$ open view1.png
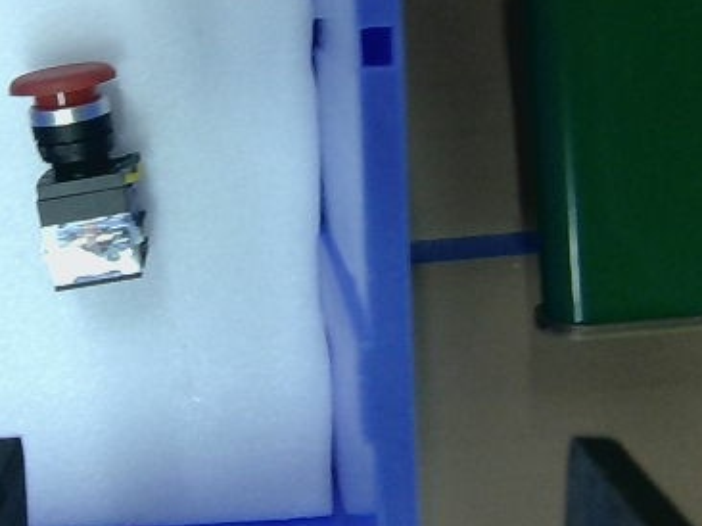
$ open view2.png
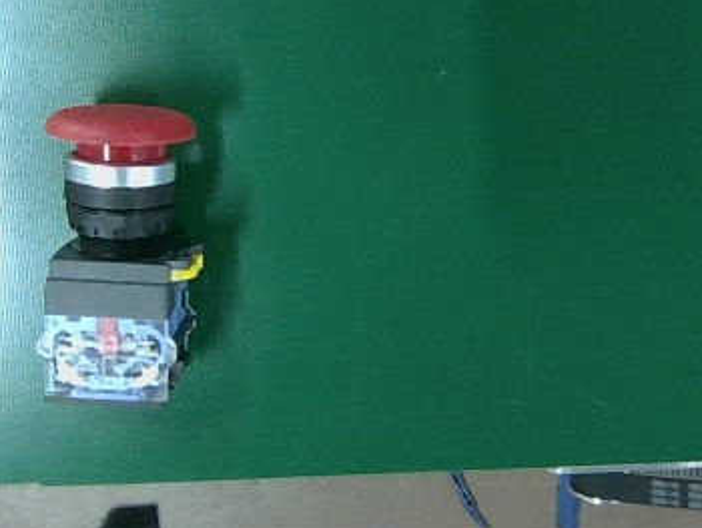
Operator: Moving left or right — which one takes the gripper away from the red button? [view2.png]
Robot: right
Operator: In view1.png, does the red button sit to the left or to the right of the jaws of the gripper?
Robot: left
